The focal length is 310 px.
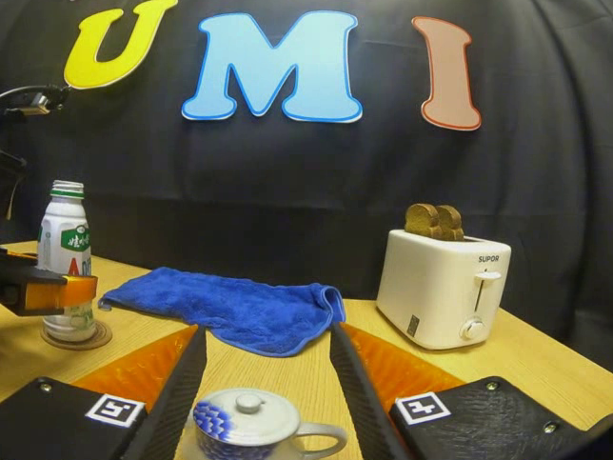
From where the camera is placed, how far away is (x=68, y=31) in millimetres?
470

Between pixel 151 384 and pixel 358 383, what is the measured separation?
0.076 m

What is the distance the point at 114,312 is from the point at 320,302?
30.3 centimetres

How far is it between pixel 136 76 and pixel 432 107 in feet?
2.223

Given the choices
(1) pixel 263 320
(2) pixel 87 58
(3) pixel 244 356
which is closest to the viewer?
(3) pixel 244 356

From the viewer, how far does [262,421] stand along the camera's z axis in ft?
0.423

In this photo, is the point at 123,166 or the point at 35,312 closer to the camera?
the point at 35,312

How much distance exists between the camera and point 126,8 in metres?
0.492

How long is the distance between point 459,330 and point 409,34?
27.60 inches

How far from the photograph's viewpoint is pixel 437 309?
1.136 feet

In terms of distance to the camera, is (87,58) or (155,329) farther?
(87,58)

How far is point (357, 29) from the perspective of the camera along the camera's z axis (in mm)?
545

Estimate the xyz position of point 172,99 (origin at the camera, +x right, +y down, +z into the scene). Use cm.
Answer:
(-27.7, -31.1, 53.8)

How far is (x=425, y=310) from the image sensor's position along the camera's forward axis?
1.191 ft

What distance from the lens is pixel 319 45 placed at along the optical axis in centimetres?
54.0

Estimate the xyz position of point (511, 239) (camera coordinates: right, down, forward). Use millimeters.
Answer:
(477, 39, 584)

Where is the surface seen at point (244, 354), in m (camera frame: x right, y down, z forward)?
(-0.068, 0.170, 0.328)

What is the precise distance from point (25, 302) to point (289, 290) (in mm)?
397

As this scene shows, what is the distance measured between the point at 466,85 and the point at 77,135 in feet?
3.119

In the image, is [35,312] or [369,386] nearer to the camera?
[369,386]

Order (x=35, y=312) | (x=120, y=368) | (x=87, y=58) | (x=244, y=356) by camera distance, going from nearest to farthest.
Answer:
(x=120, y=368), (x=35, y=312), (x=244, y=356), (x=87, y=58)

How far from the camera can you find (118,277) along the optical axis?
19.84 inches

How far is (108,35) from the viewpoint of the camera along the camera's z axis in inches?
19.56
